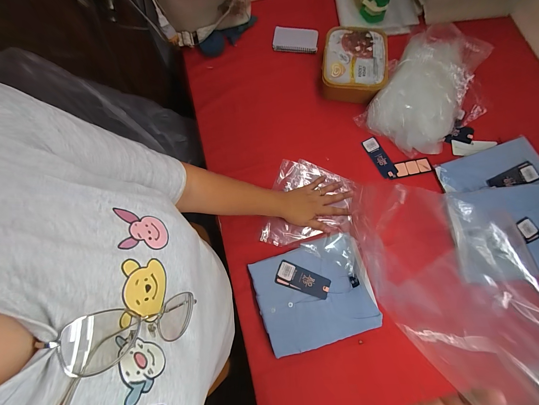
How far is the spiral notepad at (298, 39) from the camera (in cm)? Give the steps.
Edges: (273, 38), (317, 42)
Real size: about 13.7 cm
Apparent size = sqrt((317 - 273)^2 + (42 - 38)^2) = 44 px
Focal length: about 240 px
Depth = focal length * real size / apparent size = 240 * 13.7 / 44 = 74.7 cm
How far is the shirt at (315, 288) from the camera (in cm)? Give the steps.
Edges: (259, 312), (367, 275)
Real size: about 26.0 cm
Apparent size = sqrt((367 - 259)^2 + (312 - 275)^2) = 114 px
Depth = focal length * real size / apparent size = 240 * 26.0 / 114 = 54.7 cm
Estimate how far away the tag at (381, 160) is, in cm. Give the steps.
Edges: (367, 139), (394, 178)
Real size: about 13.0 cm
Apparent size = sqrt((394 - 367)^2 + (178 - 139)^2) = 47 px
Depth = focal length * real size / apparent size = 240 * 13.0 / 47 = 66.4 cm
